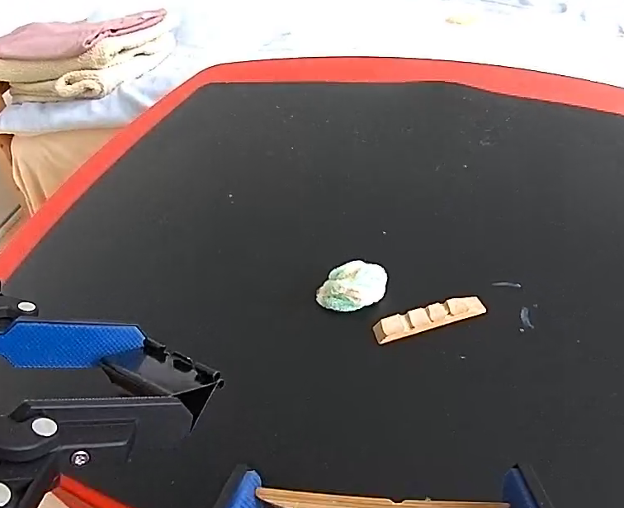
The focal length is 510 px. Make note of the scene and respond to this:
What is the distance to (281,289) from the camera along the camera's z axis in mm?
297

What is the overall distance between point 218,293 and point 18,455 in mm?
208

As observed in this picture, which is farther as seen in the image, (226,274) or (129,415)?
(226,274)

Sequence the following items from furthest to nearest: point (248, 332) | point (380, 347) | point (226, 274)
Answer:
point (226, 274)
point (248, 332)
point (380, 347)

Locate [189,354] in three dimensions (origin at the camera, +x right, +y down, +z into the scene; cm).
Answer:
(-6.9, 5.4, 27.3)

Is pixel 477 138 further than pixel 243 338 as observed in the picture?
Yes

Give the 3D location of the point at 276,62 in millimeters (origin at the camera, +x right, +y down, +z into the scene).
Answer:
(-49, -238, 599)

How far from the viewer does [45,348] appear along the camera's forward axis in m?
0.16

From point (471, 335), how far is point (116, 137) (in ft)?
1.45

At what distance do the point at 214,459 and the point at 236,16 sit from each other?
0.97m

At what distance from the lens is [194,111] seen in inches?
20.82

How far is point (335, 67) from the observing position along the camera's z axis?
550 mm

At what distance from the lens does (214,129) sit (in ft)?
1.57

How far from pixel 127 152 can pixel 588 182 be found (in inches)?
16.47

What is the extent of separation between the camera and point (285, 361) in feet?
0.84

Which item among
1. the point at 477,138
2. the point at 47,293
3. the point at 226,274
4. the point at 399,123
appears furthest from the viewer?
the point at 399,123

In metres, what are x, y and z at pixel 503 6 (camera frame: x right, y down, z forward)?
(0.374, -0.540, 0.931)

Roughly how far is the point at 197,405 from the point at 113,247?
247 mm

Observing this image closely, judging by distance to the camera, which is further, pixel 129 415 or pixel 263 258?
pixel 263 258

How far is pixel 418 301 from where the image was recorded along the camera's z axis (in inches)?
10.68

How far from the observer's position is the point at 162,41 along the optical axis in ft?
2.88

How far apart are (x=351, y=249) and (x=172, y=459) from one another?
16.2 centimetres

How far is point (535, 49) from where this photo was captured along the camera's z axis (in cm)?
70.9
